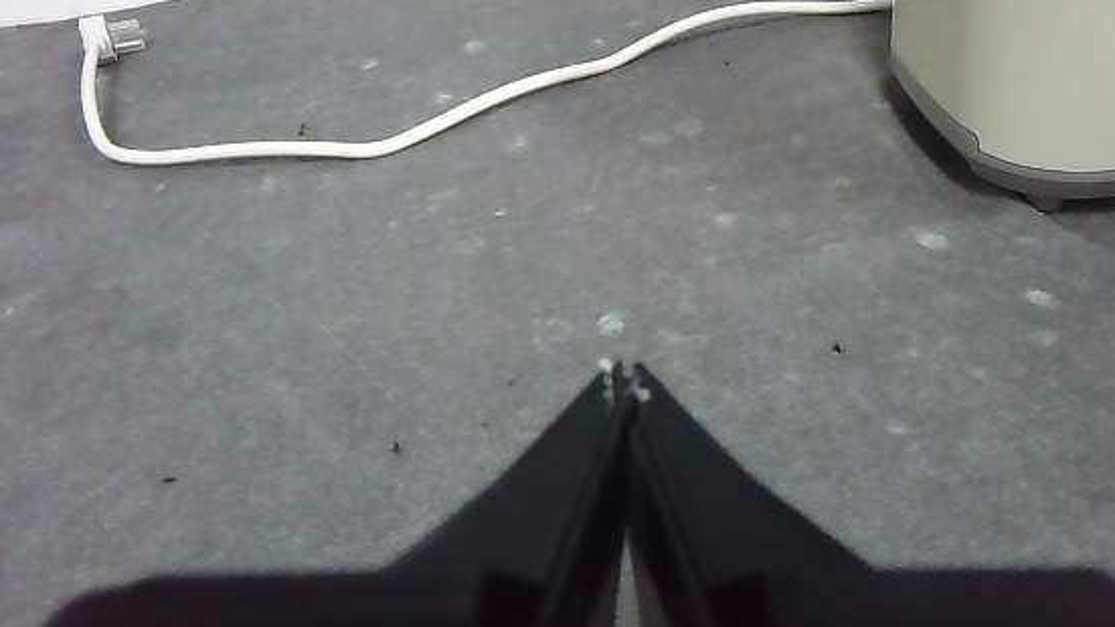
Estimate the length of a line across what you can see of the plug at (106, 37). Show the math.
Actual span ≈ 4.0 cm
Endpoints: (83, 42), (145, 31)
Apparent span = √((145 - 83)² + (42 - 31)²) = 63 px
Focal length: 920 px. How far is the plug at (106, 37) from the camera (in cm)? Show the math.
Distance from the camera = focal length × actual span / apparent span = 920 × 4.0 / 63 = 58.4 cm
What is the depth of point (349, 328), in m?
0.338
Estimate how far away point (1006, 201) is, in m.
0.355
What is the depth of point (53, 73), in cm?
59.7
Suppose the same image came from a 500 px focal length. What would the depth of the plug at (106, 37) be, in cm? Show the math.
Distance from the camera = focal length × actual span / apparent span = 500 × 4.0 / 63 = 31.7 cm
